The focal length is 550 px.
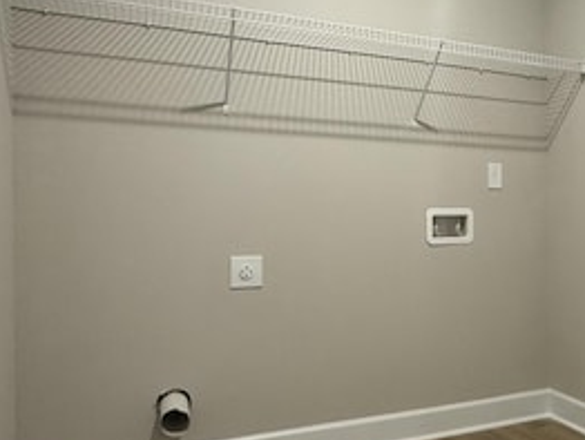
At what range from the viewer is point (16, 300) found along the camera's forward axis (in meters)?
1.99

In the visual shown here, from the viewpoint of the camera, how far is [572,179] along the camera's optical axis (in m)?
2.24

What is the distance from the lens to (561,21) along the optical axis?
230 cm

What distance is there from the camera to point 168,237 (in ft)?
6.81

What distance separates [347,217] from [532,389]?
3.98ft

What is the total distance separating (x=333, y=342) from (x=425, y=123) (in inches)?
38.7

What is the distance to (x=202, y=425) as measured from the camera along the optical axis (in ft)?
6.86

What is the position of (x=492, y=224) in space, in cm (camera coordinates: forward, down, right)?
(235, 2, 92)

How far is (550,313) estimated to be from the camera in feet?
7.81

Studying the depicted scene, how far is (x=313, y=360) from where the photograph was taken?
2176 mm

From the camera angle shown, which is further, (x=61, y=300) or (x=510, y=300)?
(x=510, y=300)

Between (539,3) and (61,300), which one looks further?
(539,3)

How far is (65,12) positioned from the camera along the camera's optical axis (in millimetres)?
1972

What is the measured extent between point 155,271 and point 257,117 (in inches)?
26.0

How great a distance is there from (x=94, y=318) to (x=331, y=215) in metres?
0.88

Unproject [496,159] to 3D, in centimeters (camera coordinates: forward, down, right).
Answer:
(235, -27, 94)

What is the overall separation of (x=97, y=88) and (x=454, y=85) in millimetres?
1364

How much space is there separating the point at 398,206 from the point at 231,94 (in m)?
0.78

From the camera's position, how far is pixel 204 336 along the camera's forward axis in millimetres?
2097

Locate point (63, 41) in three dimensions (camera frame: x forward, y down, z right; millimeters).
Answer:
(2008, -577, -695)
